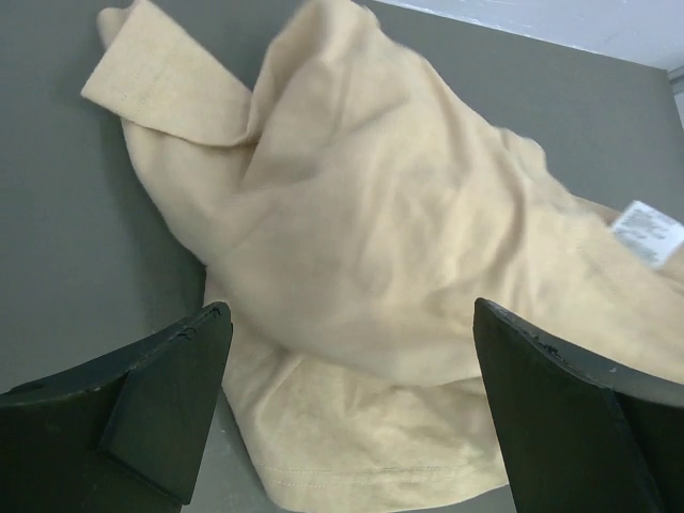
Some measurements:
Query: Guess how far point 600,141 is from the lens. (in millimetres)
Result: 459
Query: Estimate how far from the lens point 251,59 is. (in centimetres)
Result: 24.3
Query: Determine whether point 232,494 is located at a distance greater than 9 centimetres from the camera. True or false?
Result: True.
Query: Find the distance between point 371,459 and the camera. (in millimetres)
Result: 224
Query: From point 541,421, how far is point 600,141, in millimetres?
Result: 465
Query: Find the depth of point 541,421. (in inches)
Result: 3.7
